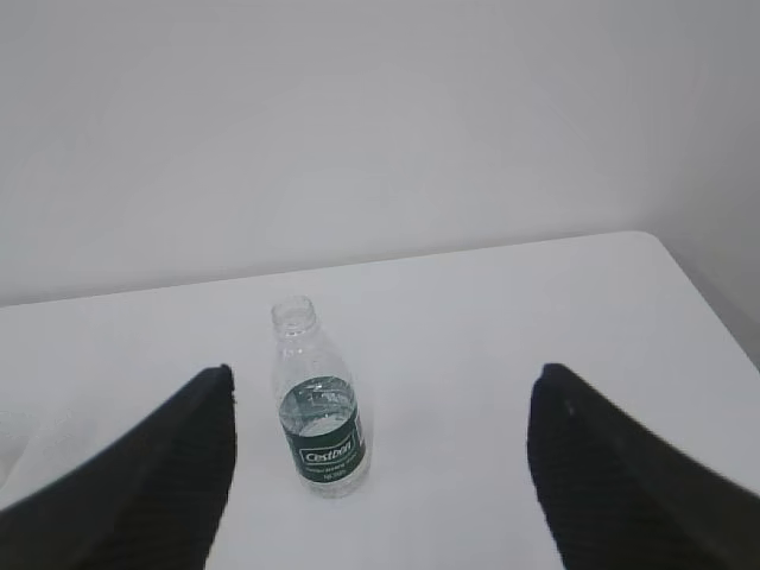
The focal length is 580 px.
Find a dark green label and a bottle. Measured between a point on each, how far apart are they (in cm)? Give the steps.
Dark green label: at (325, 457), depth ≈ 43.3 cm
Bottle: at (317, 409), depth ≈ 41.2 cm
Difference in the image plane ≈ 4.1 cm
Depth difference = 43.3 - 41.2 = 2.1 cm
Total distance = sqrt(difference in the image plane^2 + depth difference^2) = sqrt(4.1^2 + 2.1^2) = 4.6 cm
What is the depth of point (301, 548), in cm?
43.6
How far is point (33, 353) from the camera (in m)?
0.663
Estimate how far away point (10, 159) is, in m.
0.646
